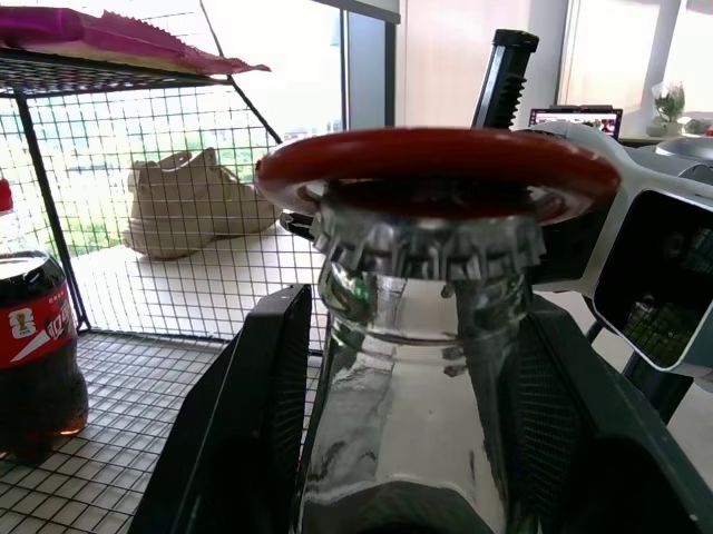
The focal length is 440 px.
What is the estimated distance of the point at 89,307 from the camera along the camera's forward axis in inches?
16.41

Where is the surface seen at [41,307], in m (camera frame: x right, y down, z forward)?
(-0.163, 0.021, 0.227)

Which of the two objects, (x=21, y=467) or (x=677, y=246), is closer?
(x=677, y=246)

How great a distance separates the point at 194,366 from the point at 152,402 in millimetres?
42

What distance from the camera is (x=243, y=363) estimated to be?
0.071 meters

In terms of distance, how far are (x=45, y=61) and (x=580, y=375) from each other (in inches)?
8.67

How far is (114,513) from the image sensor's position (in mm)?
206

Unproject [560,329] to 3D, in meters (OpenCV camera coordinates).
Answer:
(0.039, 0.012, 0.084)

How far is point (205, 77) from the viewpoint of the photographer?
0.263m

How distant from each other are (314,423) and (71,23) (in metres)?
0.164

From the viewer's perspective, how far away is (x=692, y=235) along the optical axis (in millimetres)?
108

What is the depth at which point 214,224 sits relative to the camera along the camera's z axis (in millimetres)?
608

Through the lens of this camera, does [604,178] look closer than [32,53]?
Yes

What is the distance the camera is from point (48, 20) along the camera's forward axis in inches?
5.81

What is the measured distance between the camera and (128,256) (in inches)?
22.73

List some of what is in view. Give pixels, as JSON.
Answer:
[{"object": "crown cap", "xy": [422, 251]}]

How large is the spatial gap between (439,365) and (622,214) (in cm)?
9.8

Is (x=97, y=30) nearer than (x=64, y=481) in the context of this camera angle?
Yes
